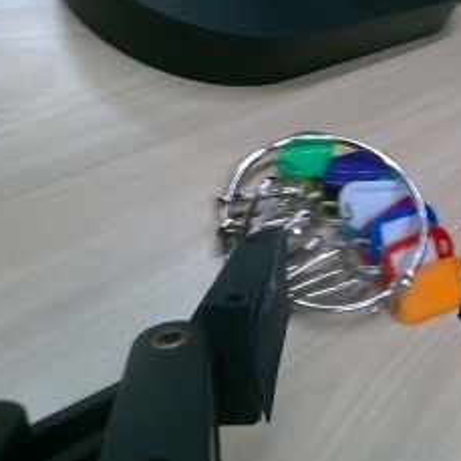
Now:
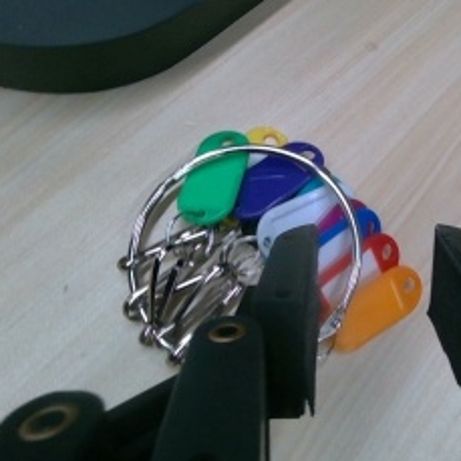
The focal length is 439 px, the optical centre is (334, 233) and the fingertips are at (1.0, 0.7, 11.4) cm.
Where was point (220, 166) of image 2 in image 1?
[312, 145]
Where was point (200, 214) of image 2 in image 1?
[295, 168]
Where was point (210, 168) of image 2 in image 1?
[304, 145]
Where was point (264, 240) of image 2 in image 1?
[344, 205]
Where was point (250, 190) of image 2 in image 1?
[337, 165]
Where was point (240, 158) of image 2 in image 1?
[329, 143]
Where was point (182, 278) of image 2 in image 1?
[271, 217]
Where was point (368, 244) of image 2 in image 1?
[429, 233]
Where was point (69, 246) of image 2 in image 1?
[175, 178]
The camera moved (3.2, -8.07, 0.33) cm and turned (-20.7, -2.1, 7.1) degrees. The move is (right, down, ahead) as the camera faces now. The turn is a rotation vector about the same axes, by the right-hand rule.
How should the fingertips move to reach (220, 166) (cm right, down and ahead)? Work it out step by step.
Match in image 1: (312, 145)
Lens distortion: small
Corrected for the turn = (312, 145) rotated by (20.7, 2.1, -7.1) degrees = (303, -38)
Parallax in y = -38 - 166 = -204 px
Pixels from centre = -38 - 233 = -271 px
Depth = (focal length × move down - pixels from centre × move ahead) / parallax = (439 × (-8.07) - (-271) × 0.33) / (-204) = (-3542.73 - (-89.43)) / (-204) = -3453.3 / (-204) = 16.9 cm
Right of the camera = (x - centre x) × depth / focal length = (220 - 334) × 16.9 / 439 = -4.4 cm
Down from the camera = (y - centre y) × depth / focal length = (166 - 233) × 16.9 / 439 = -2.6 cm
Offset = (right, down, depth) - fingertips = (-4.4, -2.6, 16.9) - (1.0, 0.7, 11.4) = (-5.4, -3.3, 5.5) cm
If I closed now, would that point be between the fingertips? no
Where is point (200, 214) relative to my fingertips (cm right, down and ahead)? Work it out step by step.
Match in image 1: (295, 168)
Lens distortion: small
Corrected for the turn = (295, 168) rotated by (20.7, 2.1, -7.1) degrees = (288, -5)
Parallax in y = -5 - 214 = -219 px
Pixels from centre = -5 - 233 = -238 px
Depth = (focal length × move down - pixels from centre × move ahead) / parallax = (439 × (-8.07) - (-238) × 0.33) / (-219) = (-3542.73 - (-78.54)) / (-219) = -3464.19 / (-219) = 15.8 cm
Right of the camera = (x - centre x) × depth / focal length = (200 - 334) × 15.8 / 439 = -4.8 cm
Down from the camera = (y - centre y) × depth / focal length = (214 - 233) × 15.8 / 439 = -0.7 cm
Offset = (right, down, depth) - fingertips = (-4.8, -0.7, 15.8) - (1.0, 0.7, 11.4) = (-5.8, -1.4, 4.4) cm
If I closed now, would that point be between the fingertips? no
